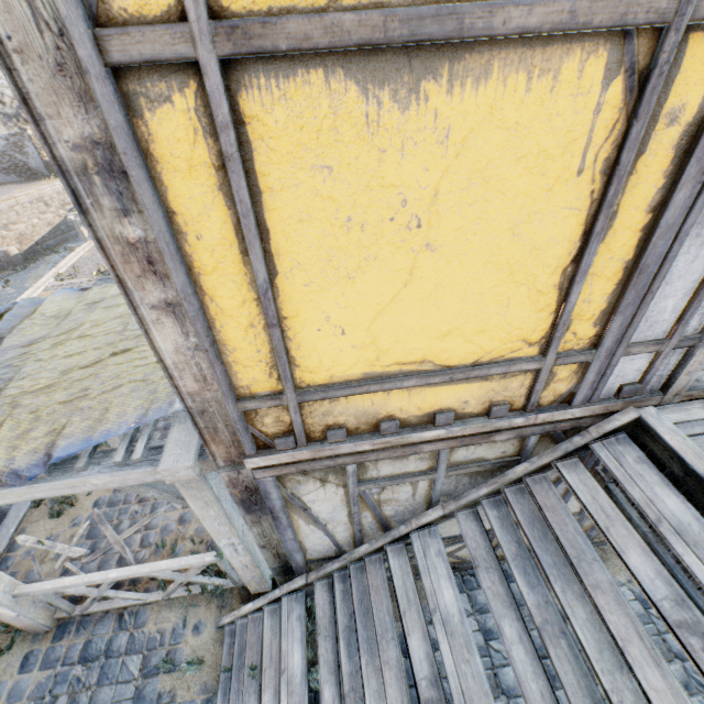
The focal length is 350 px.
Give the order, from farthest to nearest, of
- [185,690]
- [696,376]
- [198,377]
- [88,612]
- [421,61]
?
[88,612], [185,690], [696,376], [198,377], [421,61]

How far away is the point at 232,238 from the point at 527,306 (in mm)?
1727

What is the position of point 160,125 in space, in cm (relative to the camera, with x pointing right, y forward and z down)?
(-74, 135, -87)

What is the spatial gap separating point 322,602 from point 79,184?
4.06 metres

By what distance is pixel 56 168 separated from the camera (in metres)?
1.39

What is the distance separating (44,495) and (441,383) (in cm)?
321

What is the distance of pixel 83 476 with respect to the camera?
8.89 feet

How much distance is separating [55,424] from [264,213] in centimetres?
279

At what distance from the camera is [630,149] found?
162 centimetres

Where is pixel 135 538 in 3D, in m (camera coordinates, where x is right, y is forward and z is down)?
(-3.24, 5.28, 2.80)

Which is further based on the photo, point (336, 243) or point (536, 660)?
point (536, 660)

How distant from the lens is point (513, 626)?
8.39 ft

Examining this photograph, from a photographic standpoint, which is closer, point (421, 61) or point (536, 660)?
point (421, 61)

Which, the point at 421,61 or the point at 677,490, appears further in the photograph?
the point at 677,490

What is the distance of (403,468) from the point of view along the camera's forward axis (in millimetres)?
3014

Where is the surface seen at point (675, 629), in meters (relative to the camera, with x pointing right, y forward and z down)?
(1.89, 2.05, 1.62)

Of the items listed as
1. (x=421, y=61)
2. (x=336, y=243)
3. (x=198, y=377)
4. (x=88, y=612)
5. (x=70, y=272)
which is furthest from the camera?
(x=70, y=272)

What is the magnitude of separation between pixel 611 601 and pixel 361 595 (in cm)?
210

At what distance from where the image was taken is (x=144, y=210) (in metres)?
1.50

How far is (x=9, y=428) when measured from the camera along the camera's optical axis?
296 centimetres

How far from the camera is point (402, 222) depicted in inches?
67.8

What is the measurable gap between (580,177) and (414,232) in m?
0.83

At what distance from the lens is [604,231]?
1.87 metres
